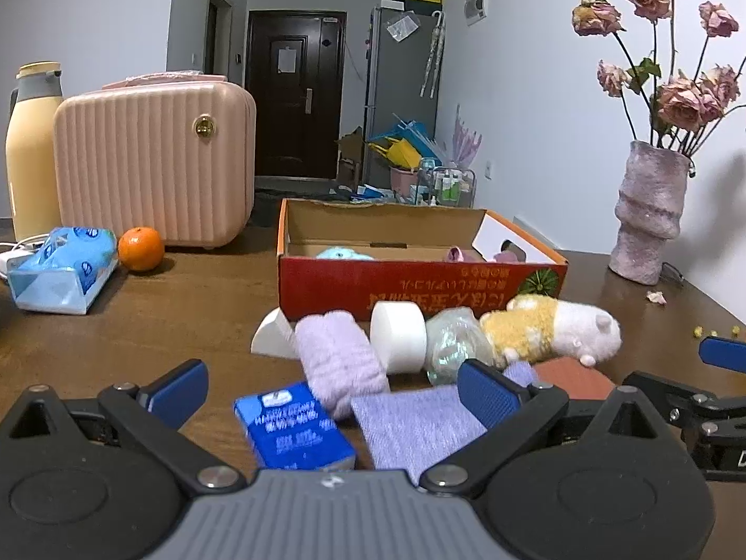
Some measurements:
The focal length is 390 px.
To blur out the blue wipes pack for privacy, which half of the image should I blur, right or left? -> Left
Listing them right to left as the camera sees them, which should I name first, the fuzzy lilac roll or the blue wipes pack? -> The fuzzy lilac roll
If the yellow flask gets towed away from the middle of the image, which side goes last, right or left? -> Right
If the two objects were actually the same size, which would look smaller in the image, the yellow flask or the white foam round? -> The yellow flask
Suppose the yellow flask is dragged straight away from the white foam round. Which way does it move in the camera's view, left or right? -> Left
